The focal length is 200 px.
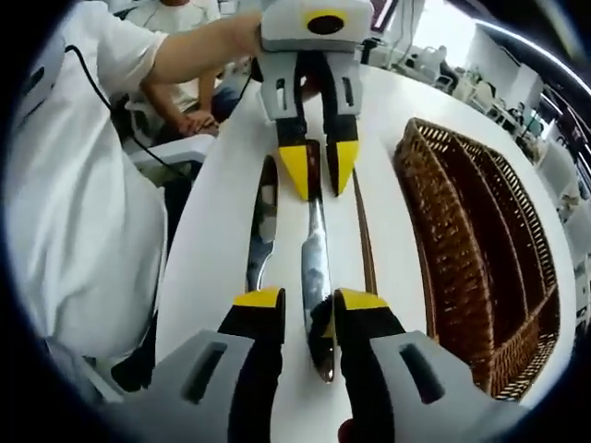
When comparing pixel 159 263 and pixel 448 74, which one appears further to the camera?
pixel 448 74

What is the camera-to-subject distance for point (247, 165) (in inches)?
7.15

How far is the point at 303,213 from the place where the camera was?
0.157 metres

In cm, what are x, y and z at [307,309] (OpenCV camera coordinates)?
(0.0, 6.7, 11.5)

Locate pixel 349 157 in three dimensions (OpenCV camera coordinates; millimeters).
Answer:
(34, -39, 151)

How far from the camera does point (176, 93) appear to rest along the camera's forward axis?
49.8 cm

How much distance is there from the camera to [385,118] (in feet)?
0.901

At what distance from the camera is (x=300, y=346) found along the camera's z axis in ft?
0.327

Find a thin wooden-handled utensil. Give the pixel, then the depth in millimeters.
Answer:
(363, 235), 151 millimeters

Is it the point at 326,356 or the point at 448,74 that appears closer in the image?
the point at 326,356

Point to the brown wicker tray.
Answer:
(489,249)

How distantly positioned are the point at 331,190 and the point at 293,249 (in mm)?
66

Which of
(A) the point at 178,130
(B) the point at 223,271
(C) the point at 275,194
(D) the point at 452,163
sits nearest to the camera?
(B) the point at 223,271

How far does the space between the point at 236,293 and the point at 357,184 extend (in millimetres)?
141

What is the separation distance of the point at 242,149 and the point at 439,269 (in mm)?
219

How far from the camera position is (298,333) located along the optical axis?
105mm

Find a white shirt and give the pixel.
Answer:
(83, 203)

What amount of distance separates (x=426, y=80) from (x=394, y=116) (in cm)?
268.1

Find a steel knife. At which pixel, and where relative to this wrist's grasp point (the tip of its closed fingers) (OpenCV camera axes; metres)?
(314, 268), offset (-0.006, -0.012, 0.005)

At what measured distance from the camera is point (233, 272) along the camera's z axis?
4.85 inches

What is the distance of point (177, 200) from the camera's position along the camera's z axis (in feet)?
0.986
